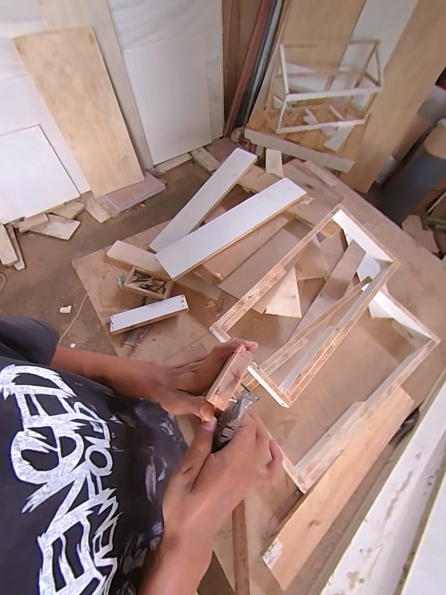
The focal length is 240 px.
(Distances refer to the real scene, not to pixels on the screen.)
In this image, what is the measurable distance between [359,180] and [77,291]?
2.453 meters

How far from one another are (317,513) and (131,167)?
6.355 feet

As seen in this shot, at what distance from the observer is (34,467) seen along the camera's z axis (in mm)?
200

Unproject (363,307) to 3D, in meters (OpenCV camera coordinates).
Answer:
(0.416, 0.030, 0.697)

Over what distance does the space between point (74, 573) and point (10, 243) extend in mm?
1865

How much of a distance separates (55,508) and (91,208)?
1.919m

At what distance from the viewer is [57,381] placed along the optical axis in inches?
10.73

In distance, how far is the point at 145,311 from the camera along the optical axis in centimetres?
73.7

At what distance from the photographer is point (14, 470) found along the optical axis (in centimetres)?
18.5

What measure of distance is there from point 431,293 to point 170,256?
0.953 m

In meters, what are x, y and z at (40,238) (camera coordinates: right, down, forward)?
(-1.252, -0.404, 1.610)

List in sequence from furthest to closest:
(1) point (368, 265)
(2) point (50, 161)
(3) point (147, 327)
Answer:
(2) point (50, 161) > (1) point (368, 265) > (3) point (147, 327)

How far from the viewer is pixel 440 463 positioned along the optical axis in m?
0.590

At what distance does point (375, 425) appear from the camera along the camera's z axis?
0.640m

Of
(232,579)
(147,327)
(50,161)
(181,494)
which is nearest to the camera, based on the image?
(181,494)

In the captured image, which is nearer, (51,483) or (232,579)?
(51,483)

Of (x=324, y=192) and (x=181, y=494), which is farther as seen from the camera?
(x=324, y=192)

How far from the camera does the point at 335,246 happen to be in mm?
898

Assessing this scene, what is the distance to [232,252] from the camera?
2.594 ft

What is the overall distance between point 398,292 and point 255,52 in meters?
2.333

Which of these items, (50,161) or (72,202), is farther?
(72,202)

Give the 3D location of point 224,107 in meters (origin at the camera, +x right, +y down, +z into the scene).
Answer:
(0.015, -1.634, 2.022)

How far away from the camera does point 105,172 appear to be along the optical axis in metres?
1.586
